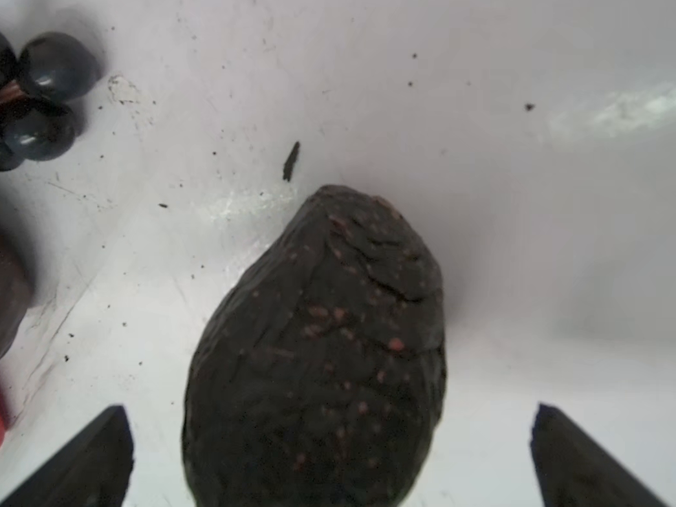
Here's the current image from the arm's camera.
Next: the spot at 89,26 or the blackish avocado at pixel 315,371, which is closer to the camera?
blackish avocado at pixel 315,371
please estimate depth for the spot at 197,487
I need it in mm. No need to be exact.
93
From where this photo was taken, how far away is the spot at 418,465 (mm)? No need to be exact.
95
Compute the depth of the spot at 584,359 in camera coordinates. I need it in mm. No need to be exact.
122
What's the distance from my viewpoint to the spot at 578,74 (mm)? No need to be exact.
93
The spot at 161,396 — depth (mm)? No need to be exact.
173
